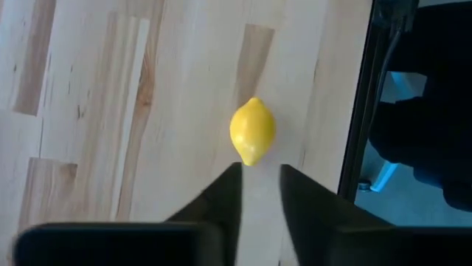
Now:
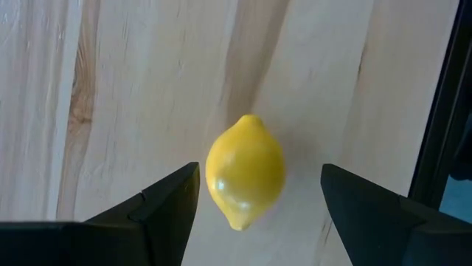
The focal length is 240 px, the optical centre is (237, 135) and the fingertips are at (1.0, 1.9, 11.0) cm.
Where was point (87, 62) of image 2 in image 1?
[149, 66]
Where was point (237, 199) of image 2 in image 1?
[249, 145]
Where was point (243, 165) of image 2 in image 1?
[252, 126]
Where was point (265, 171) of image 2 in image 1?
[264, 128]
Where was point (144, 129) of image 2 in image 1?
[185, 109]
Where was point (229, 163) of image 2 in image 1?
[244, 126]
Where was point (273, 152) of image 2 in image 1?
[269, 118]
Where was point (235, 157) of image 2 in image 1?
[247, 121]
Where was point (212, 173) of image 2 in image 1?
[233, 132]
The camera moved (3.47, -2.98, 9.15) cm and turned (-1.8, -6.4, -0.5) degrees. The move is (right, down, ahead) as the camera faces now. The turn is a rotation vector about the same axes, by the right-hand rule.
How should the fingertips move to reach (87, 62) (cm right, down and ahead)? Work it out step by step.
Same point in image 1: (149, 66)
Lens distortion: small
Corrected for the turn = (149, 66) rotated by (1.8, 6.4, 0.5) degrees = (178, 60)
Disparity in x = 178 - 87 = 91 px
Pixels from centre = 178 - 237 = -59 px
Depth = (focal length · move right - pixels from centre · move ahead) / disparity = (240 · 3.47 - (-59) · 9.15) / 91 = (832.8 - (-539.85)) / 91 = 1372.65 / 91 = 15.1 cm
Right of the camera ≈ -9.6 cm
Down from the camera ≈ -4.6 cm
Offset = (right, down, depth) - fingertips = (-9.6, -4.6, 15.1) - (1.0, 1.9, 11.0) = (-10.6, -6.5, 4.1) cm
Between the fingers? no
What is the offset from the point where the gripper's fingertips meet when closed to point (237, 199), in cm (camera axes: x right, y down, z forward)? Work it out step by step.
Same point in image 1: (249, 145)
Lens distortion: small
Corrected for the turn = (249, 145) rotated by (1.8, 6.4, 0.5) degrees = (276, 138)
Disparity in y = 138 - 199 = -61 px
Pixels from centre = 138 - 135 = 3 px
Depth = (focal length · move down - pixels from centre · move ahead) / disparity = (240 · (-2.98) - 3 · 9.15) / (-61) = (-715.2 - 27.45) / (-61) = -742.65 / (-61) = 12.2 cm
Right of the camera = (x - centre x) · depth / focal length = (237 - 237) · 12.2 / 240 = 0.0 cm
Down from the camera = (y - centre y) · depth / focal length = (199 - 135) · 12.2 / 240 = 3.3 cm
Offset = (right, down, depth) - fingertips = (0.0, 3.3, 12.2) - (1.0, 1.9, 11.0) = (-1.0, 1.4, 1.2) cm
Between the fingers? maybe
